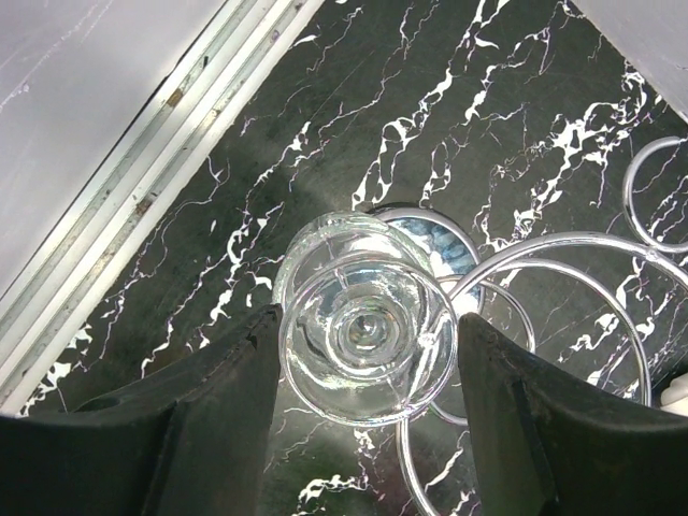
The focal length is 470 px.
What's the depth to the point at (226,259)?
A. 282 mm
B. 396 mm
B
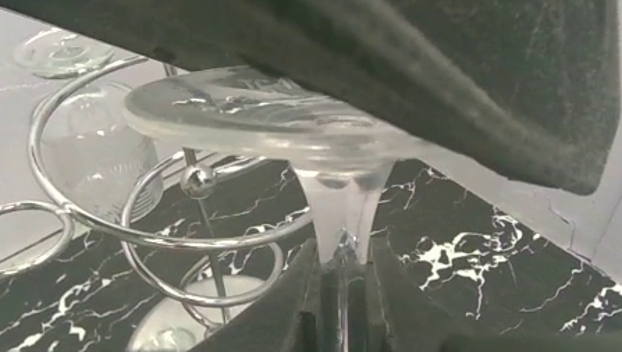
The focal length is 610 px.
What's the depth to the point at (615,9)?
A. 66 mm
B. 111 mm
A
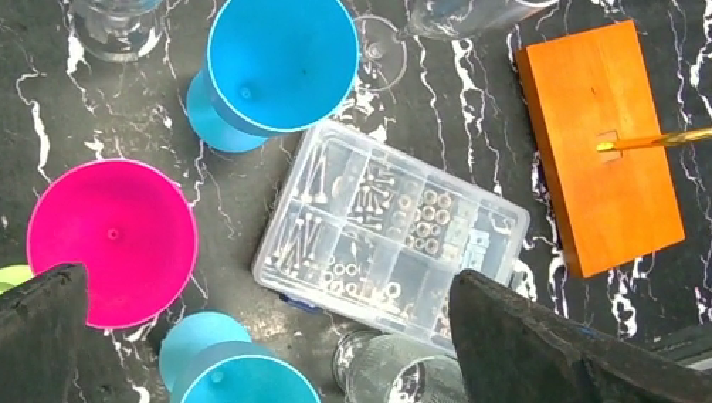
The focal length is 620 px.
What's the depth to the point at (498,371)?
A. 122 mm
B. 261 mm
A
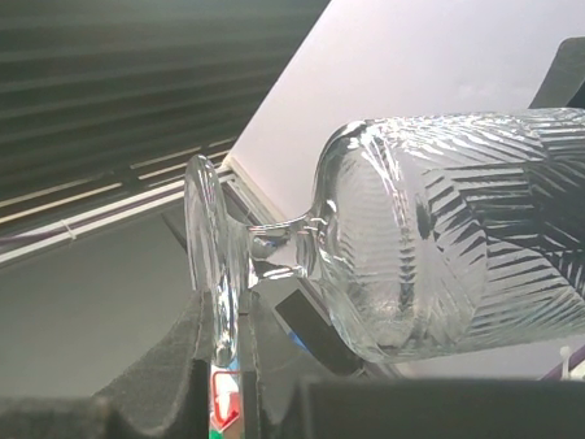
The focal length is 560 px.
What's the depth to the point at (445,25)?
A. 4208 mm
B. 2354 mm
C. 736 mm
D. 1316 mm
C
